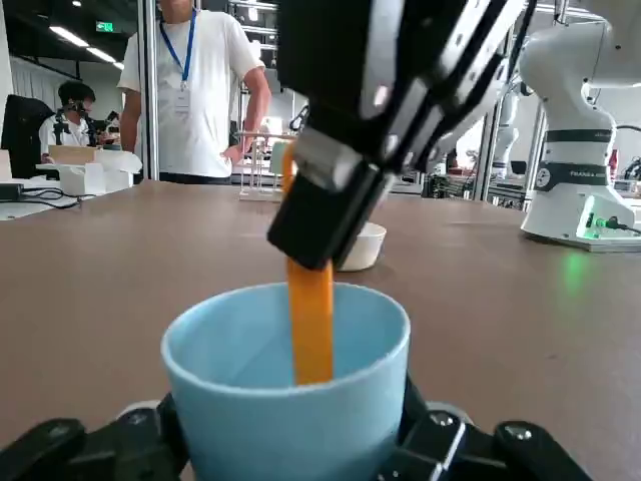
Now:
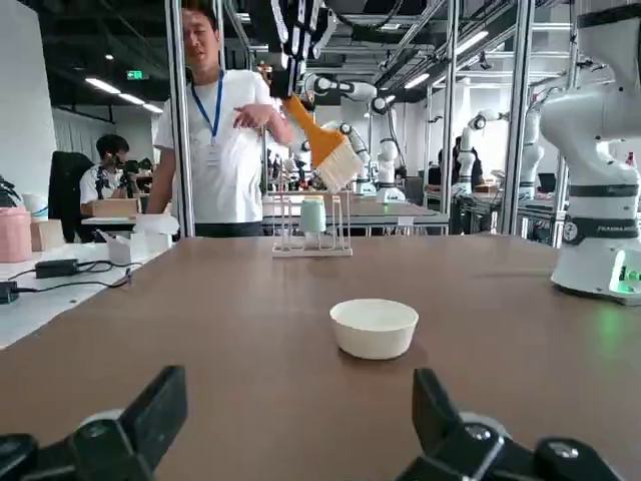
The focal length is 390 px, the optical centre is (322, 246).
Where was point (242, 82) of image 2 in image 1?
[217, 23]
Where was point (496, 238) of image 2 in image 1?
[468, 203]
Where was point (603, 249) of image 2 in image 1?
[573, 194]
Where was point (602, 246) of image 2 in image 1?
[573, 191]
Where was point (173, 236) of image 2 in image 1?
[135, 176]
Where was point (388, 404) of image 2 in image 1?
hidden
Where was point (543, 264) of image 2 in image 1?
[512, 220]
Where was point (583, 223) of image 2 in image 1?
[556, 169]
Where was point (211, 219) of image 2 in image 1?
[178, 169]
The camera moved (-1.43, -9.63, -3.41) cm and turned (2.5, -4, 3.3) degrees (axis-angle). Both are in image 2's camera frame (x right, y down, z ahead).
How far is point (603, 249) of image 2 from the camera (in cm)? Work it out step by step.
Same point in image 1: (573, 194)
Lens distortion: small
With the camera's turn undone = (573, 194) rotated by (-2.5, 4, -3.3) degrees = (609, 193)
Shift in y = 193 - 249 = -56 px
Pixels from centre = 193 - 246 = -53 px
Depth = (focal length * move down - pixels from centre * move ahead) / shift = (390 * (-9.63) - (-53) * (-3.41)) / (-56) = (-3755.7 - 180.73) / (-56) = -3936.43 / (-56) = 70.3 cm
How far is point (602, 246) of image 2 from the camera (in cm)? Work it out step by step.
Same point in image 1: (573, 191)
Lens distortion: small
With the camera's turn undone = (573, 191) rotated by (-2.5, 4, -3.3) degrees = (608, 190)
Shift in y = 190 - 246 = -56 px
Pixels from centre = 190 - 246 = -56 px
Depth = (focal length * move down - pixels from centre * move ahead) / shift = (390 * (-9.63) - (-56) * (-3.41)) / (-56) = (-3755.7 - 190.96) / (-56) = -3946.66 / (-56) = 70.5 cm
